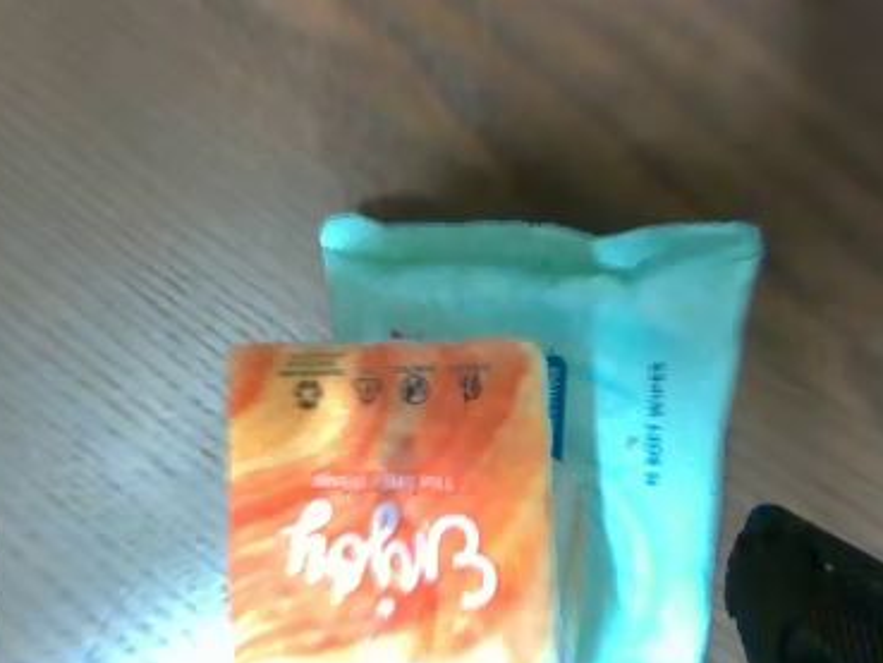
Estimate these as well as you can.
**Question:** Determine how far the end effector tips are from the orange packet at column 393, row 587. Reply in plain English.
**Answer:** From the end effector fingertips to the orange packet at column 393, row 587 it is 0.023 metres.

**Question:** How far into the scene is the teal packet at column 628, row 300, counting from the camera? Reply in plain English.
**Answer:** Along the camera's viewing axis, the teal packet at column 628, row 300 is 0.139 metres out.

**Question:** Align with the teal packet at column 628, row 300: left or right? Reply in plain English.
**Answer:** Measured against the claw, the teal packet at column 628, row 300 lies right.

**Question:** Seen from my wrist camera, is the teal packet at column 628, row 300 above or below my line, and how far? Reply in plain English.
**Answer:** Viewed through the wrist-mounted camera, the teal packet at column 628, row 300 is displaced vertically from the gripper's boresight by 0.007 metres up.

